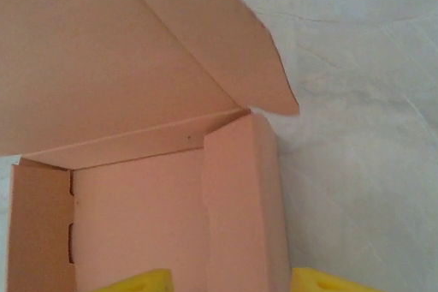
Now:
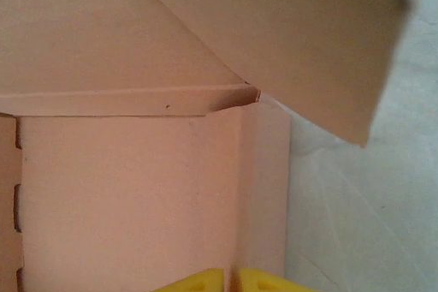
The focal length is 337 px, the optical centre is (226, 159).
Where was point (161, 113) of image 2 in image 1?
[169, 147]
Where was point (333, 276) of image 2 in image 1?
[303, 246]
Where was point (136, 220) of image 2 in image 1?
[154, 231]
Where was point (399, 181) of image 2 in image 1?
[336, 169]
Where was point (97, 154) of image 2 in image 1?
[123, 186]
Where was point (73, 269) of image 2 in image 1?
[105, 282]
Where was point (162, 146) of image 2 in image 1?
[171, 172]
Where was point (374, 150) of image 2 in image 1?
[316, 151]
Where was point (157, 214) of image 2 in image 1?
[170, 223]
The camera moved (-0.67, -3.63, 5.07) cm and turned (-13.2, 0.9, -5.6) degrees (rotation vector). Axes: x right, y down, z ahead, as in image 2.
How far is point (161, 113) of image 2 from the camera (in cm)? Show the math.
In image 1: (169, 147)
Lens distortion: small
Corrected for the turn = (169, 147) rotated by (13.2, -0.9, 5.6) degrees = (167, 61)
Disparity in y = 61 - 113 = -52 px
Pixels from centre = 61 - 159 = -98 px
Depth = (focal length * move down - pixels from centre * move ahead) / disparity = (337 * (-3.63) - (-98) * 5.07) / (-52) = (-1223.31 - (-496.86)) / (-52) = -726.45 / (-52) = 14.0 cm
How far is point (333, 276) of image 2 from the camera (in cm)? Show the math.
In image 1: (303, 246)
Lens distortion: small
Corrected for the turn = (303, 246) rotated by (13.2, -0.9, 5.6) degrees = (290, 173)
Disparity in y = 173 - 276 = -103 px
Pixels from centre = 173 - 159 = 14 px
Depth = (focal length * move down - pixels from centre * move ahead) / disparity = (337 * (-3.63) - 14 * 5.07) / (-103) = (-1223.31 - 70.98) / (-103) = -1294.29 / (-103) = 12.6 cm
